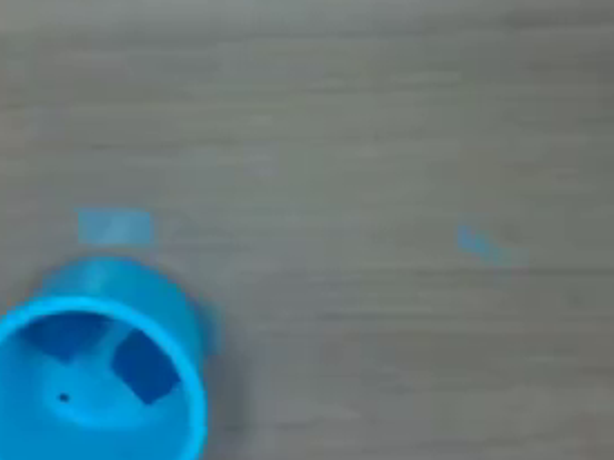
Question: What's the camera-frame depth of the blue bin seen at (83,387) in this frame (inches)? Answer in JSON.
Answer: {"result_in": 24.4}

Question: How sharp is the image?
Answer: Blurry, with little fine detail

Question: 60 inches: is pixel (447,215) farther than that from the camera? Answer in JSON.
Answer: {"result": false}

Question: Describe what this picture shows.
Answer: A bright blue, round, open container with dark blue patches inside sits at the lower left of a grey-brown, wood-like surface, with two small blue marks elsewhere on the surface.

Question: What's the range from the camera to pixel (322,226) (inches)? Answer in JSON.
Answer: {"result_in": 23.6}

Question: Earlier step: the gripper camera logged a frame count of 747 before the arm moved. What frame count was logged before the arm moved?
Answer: 747

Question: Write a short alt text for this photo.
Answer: Blue round container on a grey-brown surface

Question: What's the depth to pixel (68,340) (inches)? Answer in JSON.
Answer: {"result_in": 24.0}

